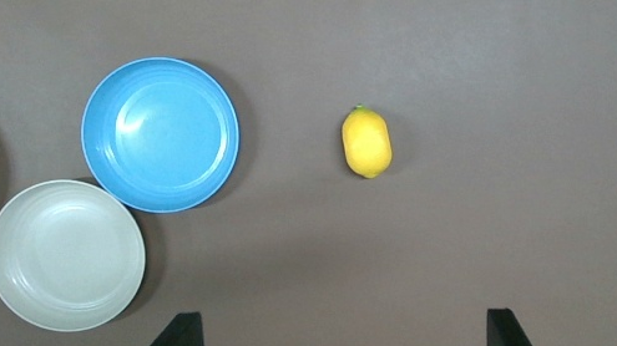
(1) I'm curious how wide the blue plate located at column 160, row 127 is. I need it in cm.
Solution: 19.6 centimetres
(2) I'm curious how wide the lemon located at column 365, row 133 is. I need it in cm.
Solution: 5.5 centimetres
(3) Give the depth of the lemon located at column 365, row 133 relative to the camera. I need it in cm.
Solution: 58.5 centimetres
